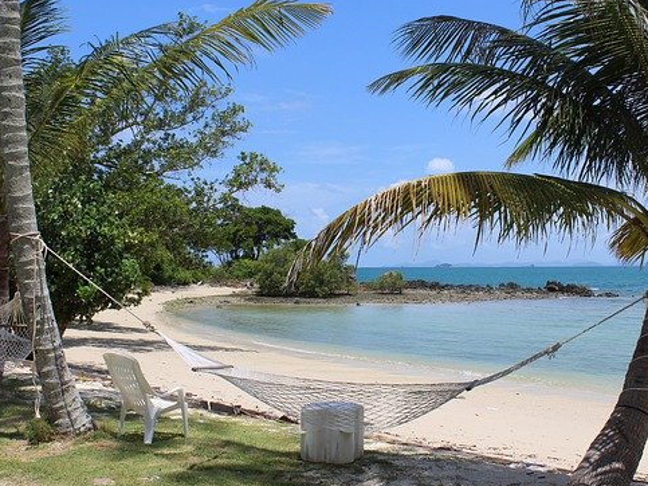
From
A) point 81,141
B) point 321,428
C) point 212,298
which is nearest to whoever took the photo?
point 321,428

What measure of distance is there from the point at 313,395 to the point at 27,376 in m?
4.94

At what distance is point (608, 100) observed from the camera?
4.18 metres

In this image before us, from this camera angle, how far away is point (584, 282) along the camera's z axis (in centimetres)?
7223

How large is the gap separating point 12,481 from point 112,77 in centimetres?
360

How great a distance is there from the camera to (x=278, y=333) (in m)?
22.5

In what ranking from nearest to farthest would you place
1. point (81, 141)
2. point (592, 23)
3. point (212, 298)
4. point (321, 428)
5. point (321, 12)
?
1. point (592, 23)
2. point (321, 428)
3. point (321, 12)
4. point (81, 141)
5. point (212, 298)

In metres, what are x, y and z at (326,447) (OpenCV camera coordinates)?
(0.02, 1.35, 4.95)

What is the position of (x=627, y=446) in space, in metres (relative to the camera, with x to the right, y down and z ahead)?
(1.64, 1.10, 4.02)

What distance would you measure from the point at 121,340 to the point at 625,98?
1450 cm

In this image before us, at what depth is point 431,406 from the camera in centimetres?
439

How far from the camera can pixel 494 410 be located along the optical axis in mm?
9491

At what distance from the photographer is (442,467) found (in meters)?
5.02

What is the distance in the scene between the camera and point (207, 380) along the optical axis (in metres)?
10.9

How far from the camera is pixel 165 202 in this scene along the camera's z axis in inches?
547

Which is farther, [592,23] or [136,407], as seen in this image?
[136,407]

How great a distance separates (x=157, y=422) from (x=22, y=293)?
157cm

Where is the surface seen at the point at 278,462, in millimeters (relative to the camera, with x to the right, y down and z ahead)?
(-300, 1444, 4958)

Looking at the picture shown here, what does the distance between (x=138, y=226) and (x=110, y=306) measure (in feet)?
9.00

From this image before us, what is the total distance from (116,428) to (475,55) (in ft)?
12.4

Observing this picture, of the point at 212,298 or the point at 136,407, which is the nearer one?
the point at 136,407

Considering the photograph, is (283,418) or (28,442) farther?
(283,418)

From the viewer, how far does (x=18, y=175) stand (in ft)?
17.1
